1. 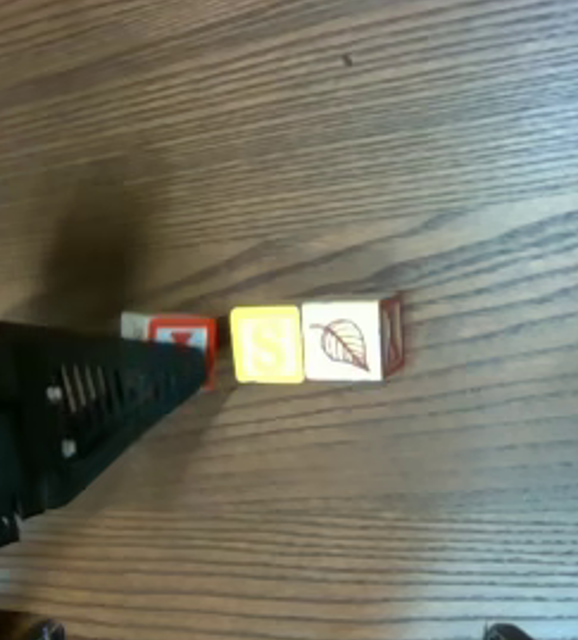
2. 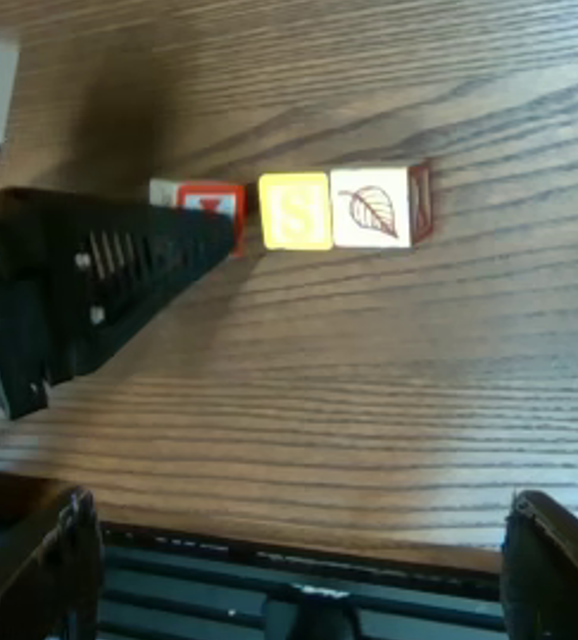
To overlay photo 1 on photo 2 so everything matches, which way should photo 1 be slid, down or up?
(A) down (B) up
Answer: B
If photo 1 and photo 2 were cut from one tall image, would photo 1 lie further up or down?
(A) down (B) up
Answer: B
